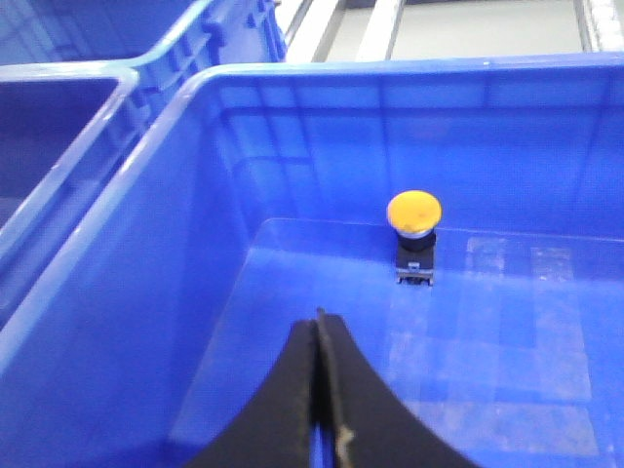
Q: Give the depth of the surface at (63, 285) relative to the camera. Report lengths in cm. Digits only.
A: 24.9
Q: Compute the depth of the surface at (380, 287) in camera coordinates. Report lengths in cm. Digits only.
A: 40.2
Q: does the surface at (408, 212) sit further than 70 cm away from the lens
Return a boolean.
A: false
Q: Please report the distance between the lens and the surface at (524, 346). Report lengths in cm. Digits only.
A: 34.9
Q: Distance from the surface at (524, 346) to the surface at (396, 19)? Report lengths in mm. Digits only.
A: 591
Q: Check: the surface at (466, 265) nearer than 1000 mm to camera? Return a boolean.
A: true
